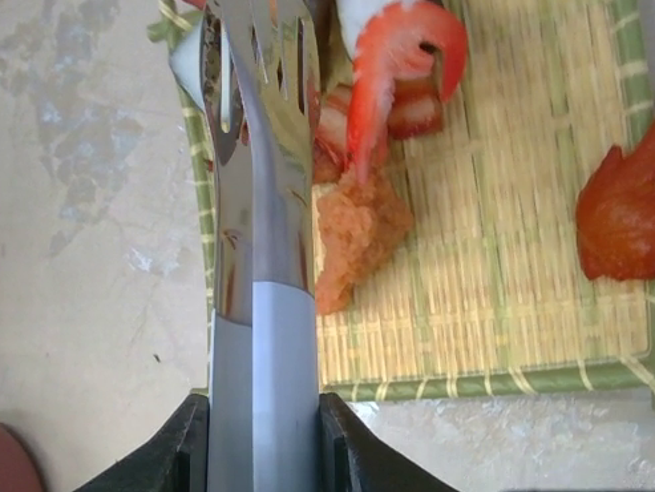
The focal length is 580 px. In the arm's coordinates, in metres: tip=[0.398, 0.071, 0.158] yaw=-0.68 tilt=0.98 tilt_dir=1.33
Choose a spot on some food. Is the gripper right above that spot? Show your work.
Food: at (631, 229)
Spot straight below the gripper: (422, 377)
Gap right in the picture ≈ 0.082 m
Gap up in the picture ≈ 0.056 m
Picture right, in the arm's axes = (cos(yaw), sin(yaw)) = (cos(-0.68), sin(-0.68)) = (0.778, -0.629)
Picture up, in the arm's axes = (-sin(yaw), cos(yaw)) = (0.629, 0.778)
Move = gap right × picture right + gap up × picture up = 0.082 × (0.778, -0.629) + 0.056 × (0.629, 0.778) = (0.099, -0.008) m
Target = tip + move = (0.398, 0.071) + (0.099, -0.008) = (0.497, 0.063) m
Length of the move = √(0.099² + (-0.008)²) = 0.099 m
Lined up (within 0.02 m)? 0.099 ≥ 0.02, so no
